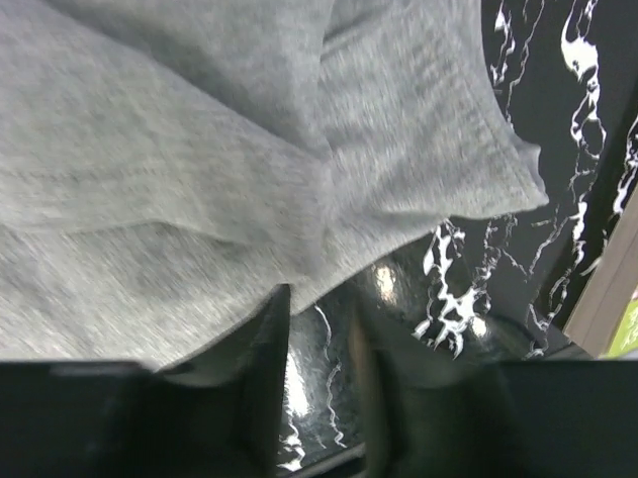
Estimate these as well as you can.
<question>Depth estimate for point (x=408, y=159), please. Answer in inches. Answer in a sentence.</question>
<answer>Relative to the camera, point (x=408, y=159) sits at a depth of 6.6in.</answer>
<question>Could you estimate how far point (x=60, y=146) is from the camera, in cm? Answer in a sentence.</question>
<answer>The range from the camera to point (x=60, y=146) is 12.4cm.</answer>
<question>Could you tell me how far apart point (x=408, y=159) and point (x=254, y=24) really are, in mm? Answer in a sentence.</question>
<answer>Point (x=254, y=24) lies at a distance from point (x=408, y=159) of about 79mm.</answer>
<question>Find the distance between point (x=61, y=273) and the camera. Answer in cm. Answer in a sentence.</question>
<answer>Along the camera's viewing axis, point (x=61, y=273) is 14.6cm out.</answer>
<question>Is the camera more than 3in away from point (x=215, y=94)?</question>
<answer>Yep.</answer>
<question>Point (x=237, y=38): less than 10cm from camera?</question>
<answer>Nope.</answer>
